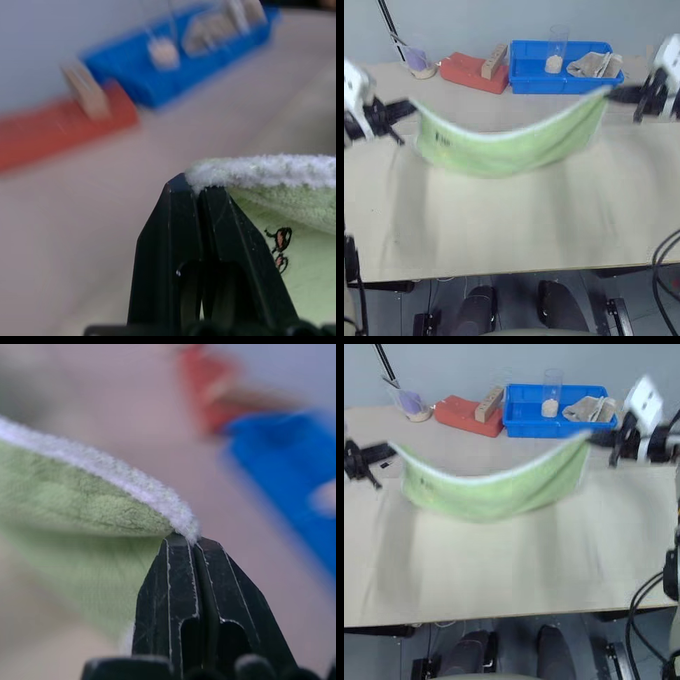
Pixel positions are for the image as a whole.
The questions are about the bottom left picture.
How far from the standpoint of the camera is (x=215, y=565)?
0.074 m

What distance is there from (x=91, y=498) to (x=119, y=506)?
1.1 cm

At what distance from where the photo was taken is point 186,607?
0.061 metres

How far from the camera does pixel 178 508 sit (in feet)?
0.298

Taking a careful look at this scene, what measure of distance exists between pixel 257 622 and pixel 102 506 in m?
0.062

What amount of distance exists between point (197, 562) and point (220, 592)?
0.044 ft

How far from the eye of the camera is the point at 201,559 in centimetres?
7.7

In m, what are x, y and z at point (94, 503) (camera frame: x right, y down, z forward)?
(-0.026, -0.003, 0.098)

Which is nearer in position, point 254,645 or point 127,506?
point 254,645

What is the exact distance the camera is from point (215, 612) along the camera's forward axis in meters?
0.061

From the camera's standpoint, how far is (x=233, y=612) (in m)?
0.061

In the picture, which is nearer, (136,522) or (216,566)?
(216,566)

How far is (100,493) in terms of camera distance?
9.7 cm

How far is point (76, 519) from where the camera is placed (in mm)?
99

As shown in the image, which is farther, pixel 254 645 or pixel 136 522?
pixel 136 522

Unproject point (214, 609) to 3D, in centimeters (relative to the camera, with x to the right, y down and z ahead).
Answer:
(1.0, 2.2, 6.2)
